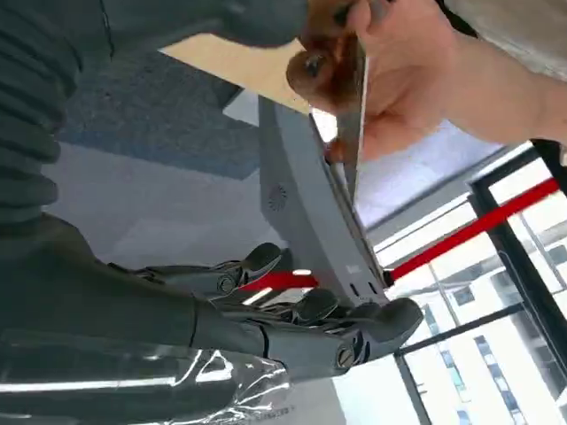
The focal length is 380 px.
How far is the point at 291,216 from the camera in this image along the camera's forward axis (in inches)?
51.52

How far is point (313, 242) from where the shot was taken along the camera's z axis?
122.3 cm

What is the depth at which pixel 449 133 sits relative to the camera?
7.745ft

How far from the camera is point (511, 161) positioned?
283.0cm

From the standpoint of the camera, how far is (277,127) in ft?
4.634
